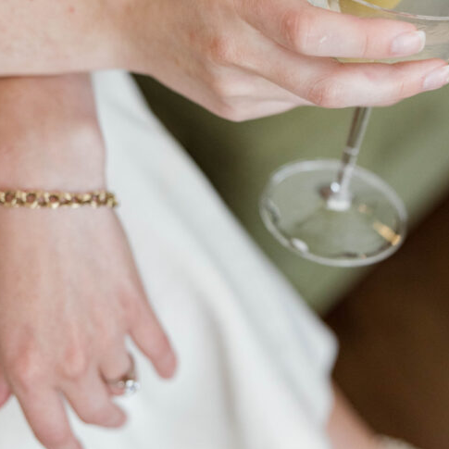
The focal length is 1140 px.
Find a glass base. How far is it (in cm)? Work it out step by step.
Location: (332, 218)
Opposite edges: (262, 194), (405, 234)
Apparent size = sqrt((405 - 262)^2 + (234 - 194)^2) = 148 px
Real size: about 7.3 cm
Distance = focal length * real size / apparent size = 1140 * 7.3 / 148 = 56.2 cm
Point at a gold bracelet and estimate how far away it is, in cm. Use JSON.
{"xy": [44, 199], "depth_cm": 46.8}
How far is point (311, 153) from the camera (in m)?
0.616
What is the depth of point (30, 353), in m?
0.451
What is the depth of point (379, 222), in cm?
56.3
